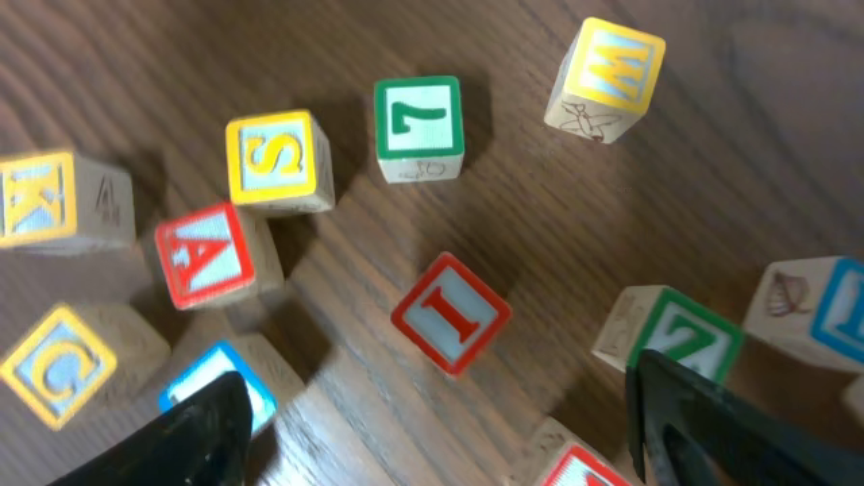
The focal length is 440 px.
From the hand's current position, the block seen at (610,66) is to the right.
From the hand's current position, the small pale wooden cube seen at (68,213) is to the left.
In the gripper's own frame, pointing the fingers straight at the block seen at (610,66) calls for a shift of 6.3 cm right and 6.3 cm up.
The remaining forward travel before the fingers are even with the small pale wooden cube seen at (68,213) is 6.7 cm.
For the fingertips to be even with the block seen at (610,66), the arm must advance 9.3 cm.
